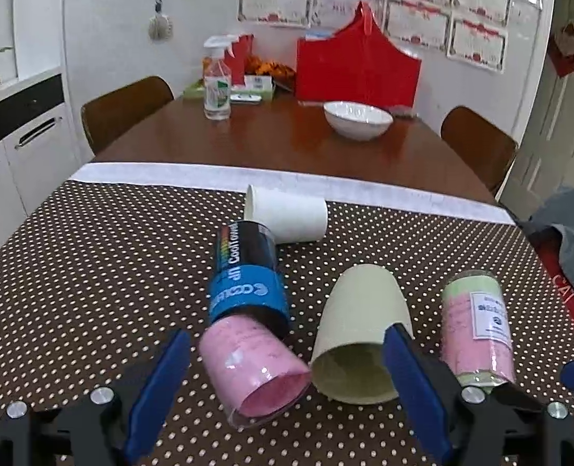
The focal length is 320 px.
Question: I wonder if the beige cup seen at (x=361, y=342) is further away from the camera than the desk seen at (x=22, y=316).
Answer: No

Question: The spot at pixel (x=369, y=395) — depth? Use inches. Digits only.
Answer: 9.1

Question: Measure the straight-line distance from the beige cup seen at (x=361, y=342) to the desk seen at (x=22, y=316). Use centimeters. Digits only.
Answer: 34.7

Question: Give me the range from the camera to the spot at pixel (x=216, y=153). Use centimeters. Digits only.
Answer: 59.4

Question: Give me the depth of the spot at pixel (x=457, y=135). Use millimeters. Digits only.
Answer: 990

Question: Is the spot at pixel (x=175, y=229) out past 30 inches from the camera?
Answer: No

